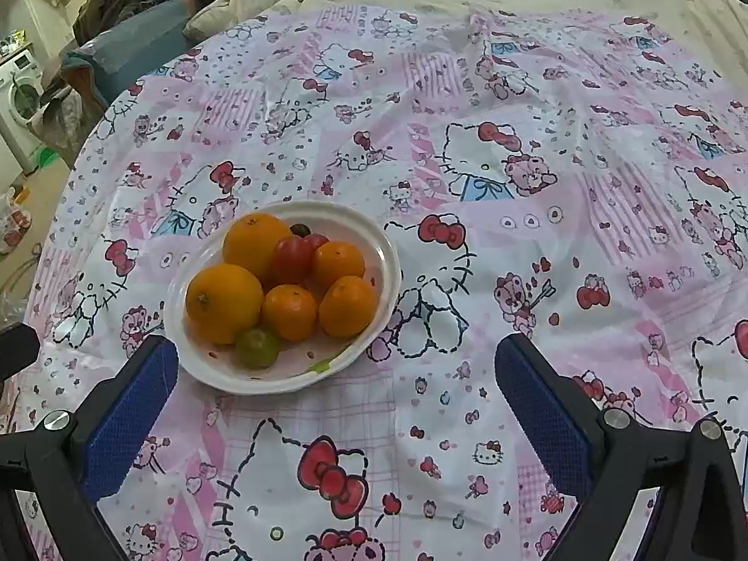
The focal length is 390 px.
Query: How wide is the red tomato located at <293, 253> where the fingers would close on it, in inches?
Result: My estimate is 1.2 in.
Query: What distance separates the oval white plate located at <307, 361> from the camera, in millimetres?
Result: Its depth is about 271 mm.
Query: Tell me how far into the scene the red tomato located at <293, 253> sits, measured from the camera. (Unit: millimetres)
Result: Maybe 296 mm.
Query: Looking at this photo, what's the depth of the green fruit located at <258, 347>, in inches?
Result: It's about 10.5 in away.
